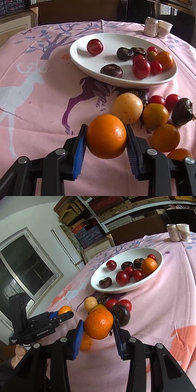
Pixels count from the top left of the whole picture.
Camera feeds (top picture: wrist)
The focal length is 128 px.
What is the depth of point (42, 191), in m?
0.04
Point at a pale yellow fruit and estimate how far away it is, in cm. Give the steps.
Pixel: (128, 107)
Edge pixels: (116, 98), (139, 117)
Size in the image = √((139 − 116)² + (117 − 98)²) = 30 px
Real size ≈ 4.0 cm
Distance from the camera = focal length × real size ÷ size in the image = 128 × 4.0 ÷ 30 = 17.1 cm
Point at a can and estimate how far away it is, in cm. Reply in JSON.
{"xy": [151, 26], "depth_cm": 49.5}
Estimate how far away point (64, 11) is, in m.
0.97
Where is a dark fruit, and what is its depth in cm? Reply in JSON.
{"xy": [182, 109], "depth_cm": 16.5}
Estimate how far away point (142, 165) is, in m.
0.07
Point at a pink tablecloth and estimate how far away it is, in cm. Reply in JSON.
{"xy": [28, 105], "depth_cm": 18.7}
